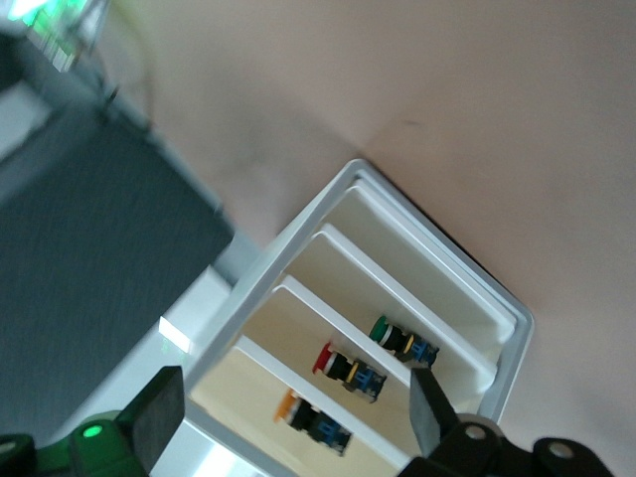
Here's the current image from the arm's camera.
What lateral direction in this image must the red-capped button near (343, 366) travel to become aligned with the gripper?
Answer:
Left.
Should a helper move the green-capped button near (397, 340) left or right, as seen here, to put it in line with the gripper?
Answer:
Left.
